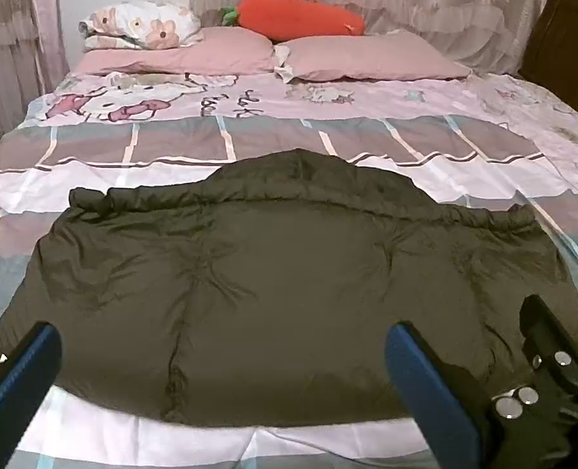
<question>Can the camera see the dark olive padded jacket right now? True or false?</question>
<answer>true</answer>
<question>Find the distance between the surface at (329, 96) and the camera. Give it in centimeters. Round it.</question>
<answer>104 cm</answer>
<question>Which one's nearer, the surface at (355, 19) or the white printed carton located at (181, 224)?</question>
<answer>not visible</answer>
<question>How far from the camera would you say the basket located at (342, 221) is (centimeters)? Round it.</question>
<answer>basket not found</answer>
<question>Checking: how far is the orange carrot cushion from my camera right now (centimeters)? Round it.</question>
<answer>130 cm</answer>
